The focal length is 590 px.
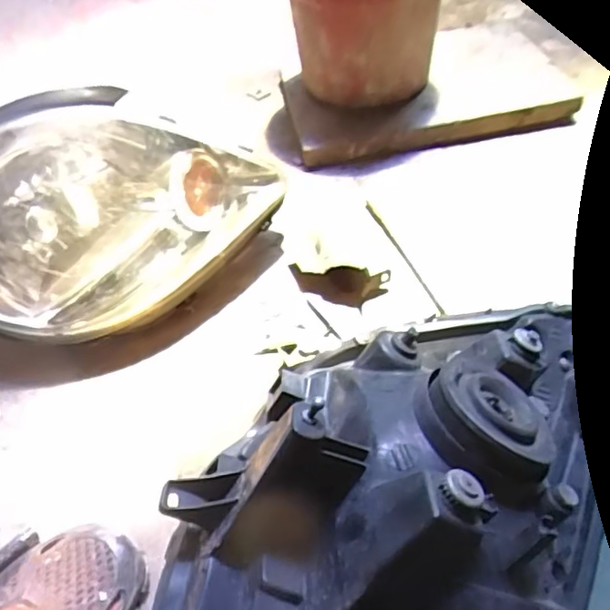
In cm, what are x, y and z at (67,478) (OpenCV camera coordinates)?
(-23.5, 17.2, 58.2)

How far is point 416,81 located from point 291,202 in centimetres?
27.8

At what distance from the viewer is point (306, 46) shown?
0.904 m

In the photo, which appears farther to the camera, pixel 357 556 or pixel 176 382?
pixel 176 382

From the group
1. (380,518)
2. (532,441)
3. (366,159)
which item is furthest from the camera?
(366,159)

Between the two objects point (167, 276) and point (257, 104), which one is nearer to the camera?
point (167, 276)

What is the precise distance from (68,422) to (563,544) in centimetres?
48.3

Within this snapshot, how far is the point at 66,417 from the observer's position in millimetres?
627

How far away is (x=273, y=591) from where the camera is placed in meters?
0.364

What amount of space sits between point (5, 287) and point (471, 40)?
0.913 metres

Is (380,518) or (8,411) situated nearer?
(380,518)

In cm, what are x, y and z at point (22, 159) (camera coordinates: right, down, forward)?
(-28.7, -14.7, 59.6)

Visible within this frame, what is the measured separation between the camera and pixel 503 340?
436 millimetres

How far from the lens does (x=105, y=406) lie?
636 millimetres

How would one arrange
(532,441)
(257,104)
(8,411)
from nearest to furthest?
(532,441) → (8,411) → (257,104)

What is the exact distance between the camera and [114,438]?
0.623 m

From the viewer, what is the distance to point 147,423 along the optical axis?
25.00 inches

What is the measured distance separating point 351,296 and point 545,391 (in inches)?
11.70

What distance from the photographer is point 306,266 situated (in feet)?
2.422

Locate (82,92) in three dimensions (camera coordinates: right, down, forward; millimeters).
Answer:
(-237, -226, 625)

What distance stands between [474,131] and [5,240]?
69.1cm

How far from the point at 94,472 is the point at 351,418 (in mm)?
327

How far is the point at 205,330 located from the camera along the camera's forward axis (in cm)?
68.1
